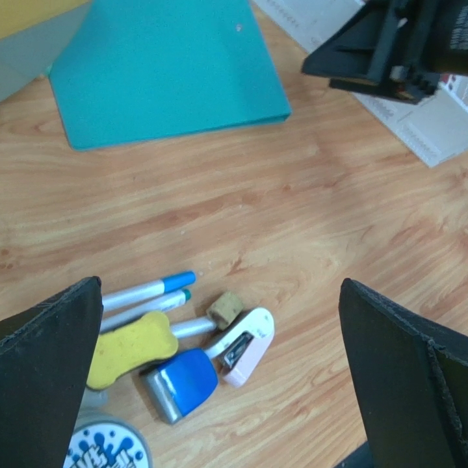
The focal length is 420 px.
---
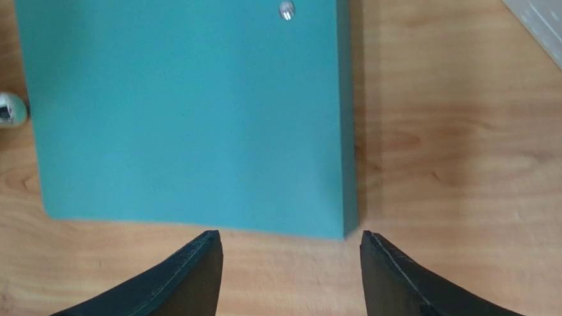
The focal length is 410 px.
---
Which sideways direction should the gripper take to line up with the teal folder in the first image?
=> Left
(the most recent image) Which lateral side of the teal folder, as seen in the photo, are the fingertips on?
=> Right
